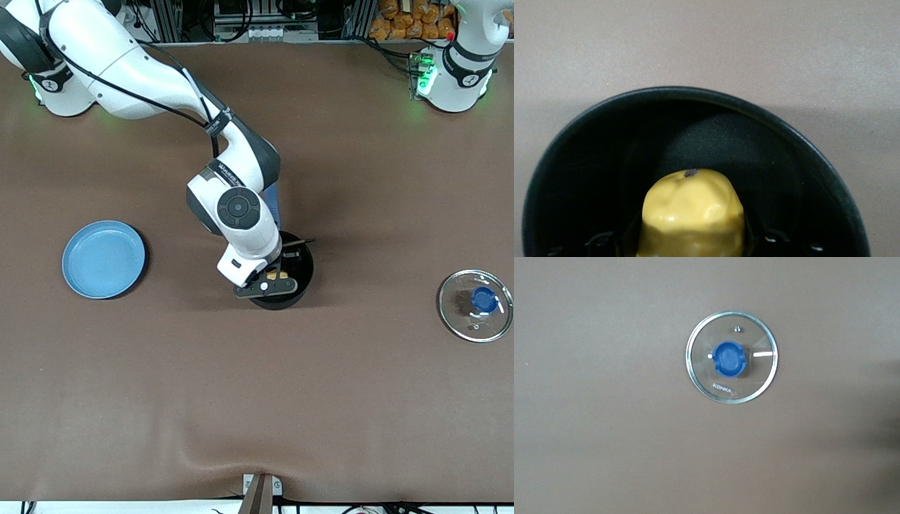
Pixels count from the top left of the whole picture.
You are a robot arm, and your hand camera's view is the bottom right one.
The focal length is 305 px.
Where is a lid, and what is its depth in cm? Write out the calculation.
Pixel: (732, 357)
Edge pixels: (731, 311), (731, 403)
Span in pixels = 403 - 311 = 92 px
Actual span: about 17.0 cm
Distance = focal length * actual span / span in pixels = 305 * 17.0 / 92 = 56.4 cm
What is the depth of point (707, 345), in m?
0.575
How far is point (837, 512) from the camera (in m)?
0.642
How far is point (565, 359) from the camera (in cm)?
59.4
